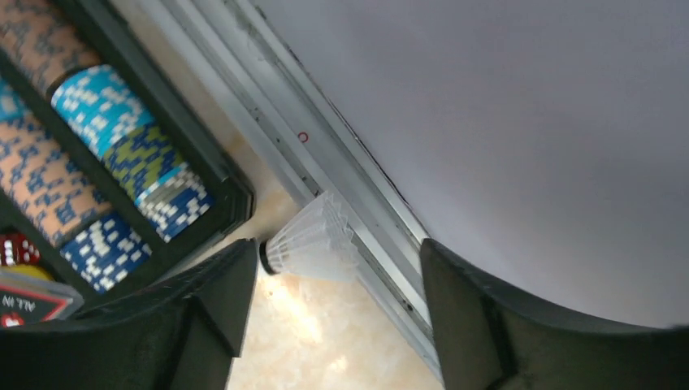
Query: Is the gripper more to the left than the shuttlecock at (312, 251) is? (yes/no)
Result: No
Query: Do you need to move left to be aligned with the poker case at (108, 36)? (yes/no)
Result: Yes
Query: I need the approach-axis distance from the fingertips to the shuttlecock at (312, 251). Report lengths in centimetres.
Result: Looks like 3.8 cm.
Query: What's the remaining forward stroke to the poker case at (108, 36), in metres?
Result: 0.120 m in the pointing direction.
